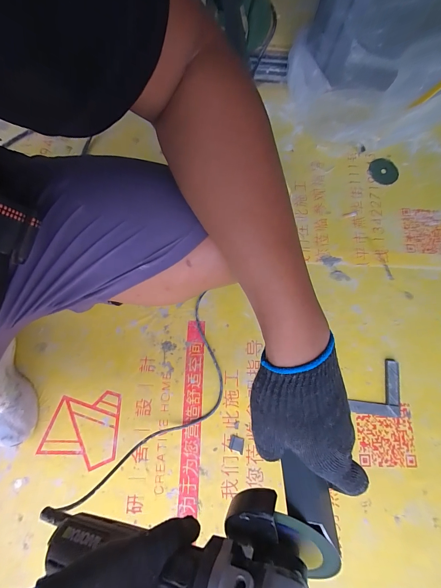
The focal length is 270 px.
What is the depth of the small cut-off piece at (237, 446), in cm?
63.1
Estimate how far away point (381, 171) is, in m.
0.812
